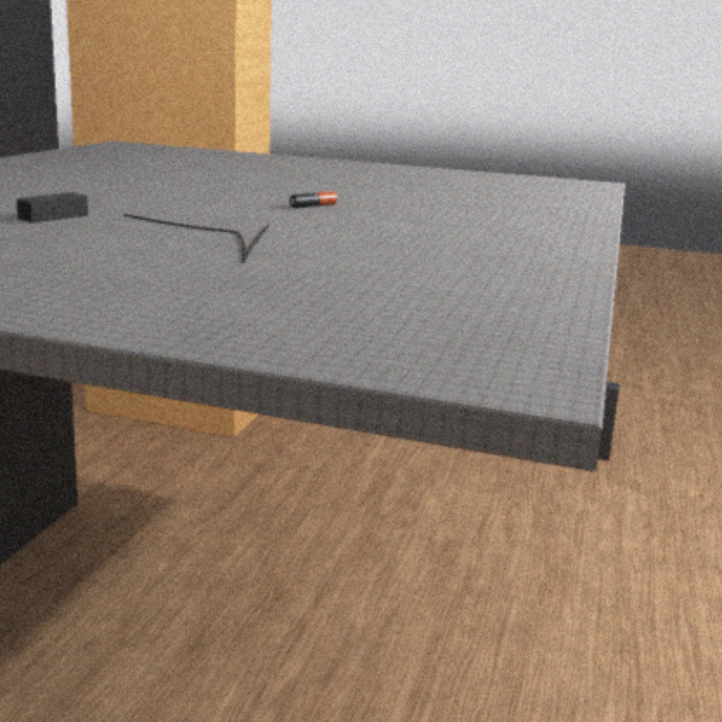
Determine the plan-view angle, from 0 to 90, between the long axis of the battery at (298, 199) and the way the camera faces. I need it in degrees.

50°.

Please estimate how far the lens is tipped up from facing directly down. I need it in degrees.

70°.

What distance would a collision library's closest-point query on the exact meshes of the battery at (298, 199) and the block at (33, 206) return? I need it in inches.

10 inches.

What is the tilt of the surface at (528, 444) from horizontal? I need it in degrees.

90°.

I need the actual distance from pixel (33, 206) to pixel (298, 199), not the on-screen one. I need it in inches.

13 inches.

